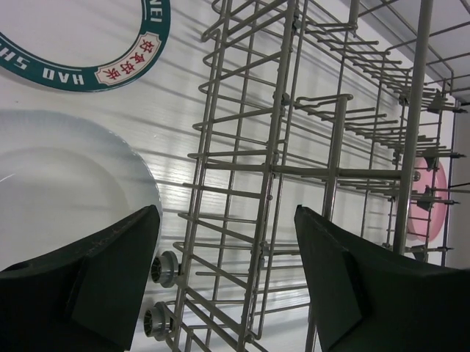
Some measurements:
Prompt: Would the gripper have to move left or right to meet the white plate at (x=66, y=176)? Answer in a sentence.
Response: Relative to my fingers, the white plate at (x=66, y=176) is on my left.

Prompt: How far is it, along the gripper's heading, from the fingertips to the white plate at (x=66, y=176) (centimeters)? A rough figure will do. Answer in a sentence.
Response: The forward distance from the fingertips along the gripper's pointing direction to the white plate at (x=66, y=176) is 8 centimetres.

